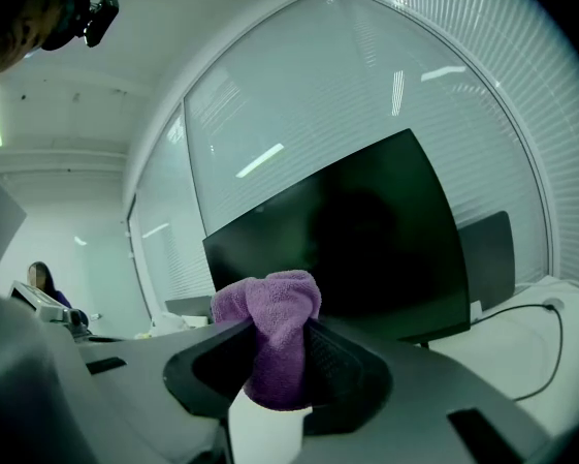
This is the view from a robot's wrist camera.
In this photo, of the purple cloth seen at column 272, row 318 and the spot at column 224, row 181, the one closer to the camera is the purple cloth seen at column 272, row 318.
The camera depth at the spot at column 183, row 296 is 35 inches.
The depth of the spot at column 160, row 252 is 41 inches.
